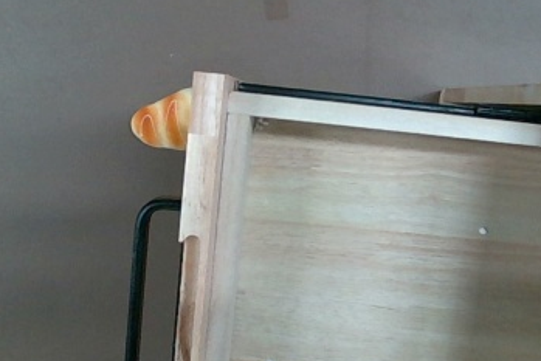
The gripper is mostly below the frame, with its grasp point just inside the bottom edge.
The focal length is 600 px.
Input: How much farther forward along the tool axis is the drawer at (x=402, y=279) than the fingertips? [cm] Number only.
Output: 25.8
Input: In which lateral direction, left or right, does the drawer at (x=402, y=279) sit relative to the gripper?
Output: right
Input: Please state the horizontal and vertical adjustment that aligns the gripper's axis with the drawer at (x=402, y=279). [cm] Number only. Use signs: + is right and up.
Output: 9.8, -7.3
